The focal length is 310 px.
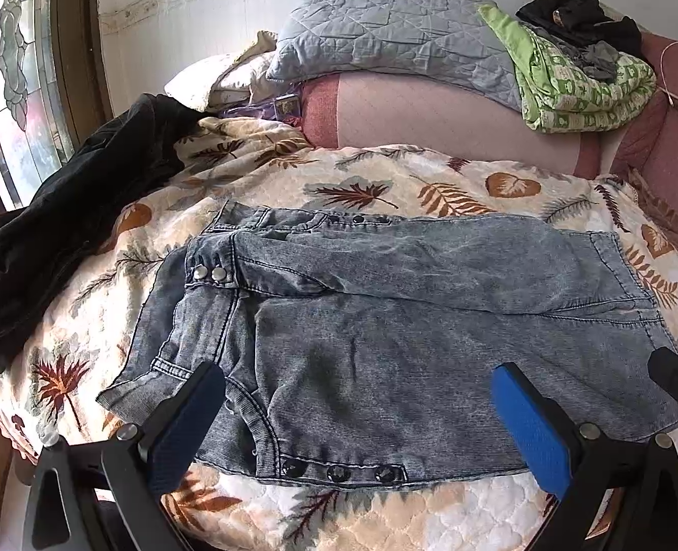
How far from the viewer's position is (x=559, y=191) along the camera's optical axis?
1.716ft

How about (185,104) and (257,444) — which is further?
(185,104)

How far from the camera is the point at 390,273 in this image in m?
0.316

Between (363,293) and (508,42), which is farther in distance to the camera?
(508,42)

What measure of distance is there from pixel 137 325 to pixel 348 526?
0.276 m

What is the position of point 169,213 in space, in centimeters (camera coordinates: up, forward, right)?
(10.2, 45.5, -28.2)

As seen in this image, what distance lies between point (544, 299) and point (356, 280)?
211 millimetres

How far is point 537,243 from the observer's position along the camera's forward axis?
0.354 metres

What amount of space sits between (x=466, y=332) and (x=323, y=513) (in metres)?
0.203

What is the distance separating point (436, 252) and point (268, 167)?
0.372 m

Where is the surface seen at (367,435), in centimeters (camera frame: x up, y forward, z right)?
(-11.7, 20.7, 2.0)

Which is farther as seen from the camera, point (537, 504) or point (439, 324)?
point (439, 324)

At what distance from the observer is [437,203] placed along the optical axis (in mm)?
466

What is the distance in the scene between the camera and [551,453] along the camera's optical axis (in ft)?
0.194

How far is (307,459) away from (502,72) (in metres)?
0.763

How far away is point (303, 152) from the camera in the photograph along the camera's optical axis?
0.646 metres

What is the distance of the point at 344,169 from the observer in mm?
567

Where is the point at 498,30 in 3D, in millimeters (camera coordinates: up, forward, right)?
(577, 486, 362)

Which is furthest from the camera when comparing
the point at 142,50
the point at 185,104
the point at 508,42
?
the point at 142,50

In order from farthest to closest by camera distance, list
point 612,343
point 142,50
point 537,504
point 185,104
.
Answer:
point 142,50, point 185,104, point 612,343, point 537,504

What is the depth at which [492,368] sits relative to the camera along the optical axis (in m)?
0.245

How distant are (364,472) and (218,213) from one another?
1.218 feet

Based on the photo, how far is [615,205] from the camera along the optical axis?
0.496 meters
